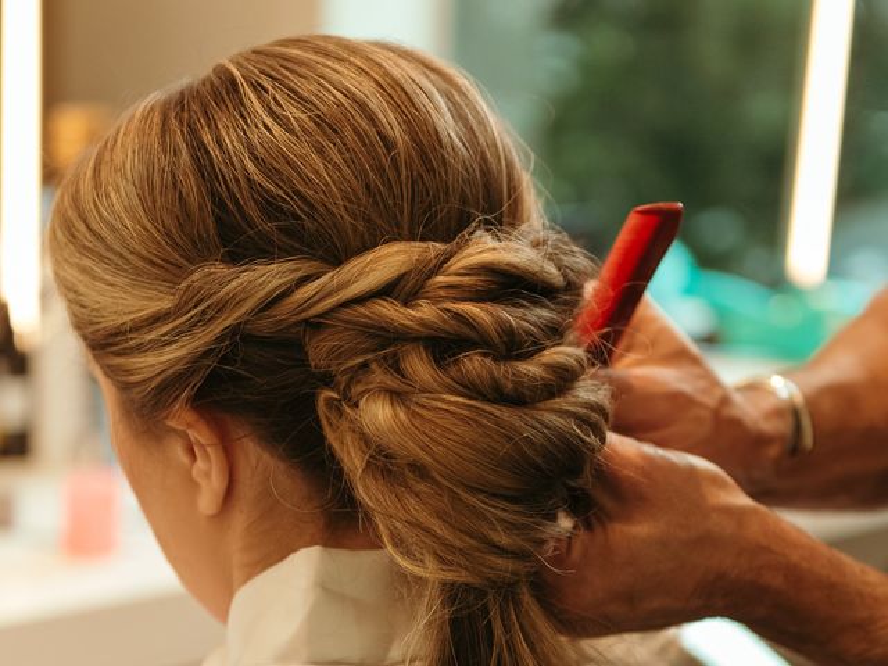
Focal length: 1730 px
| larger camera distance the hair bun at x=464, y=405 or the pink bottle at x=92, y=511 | The pink bottle |
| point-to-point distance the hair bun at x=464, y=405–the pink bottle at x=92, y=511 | 3 ft |
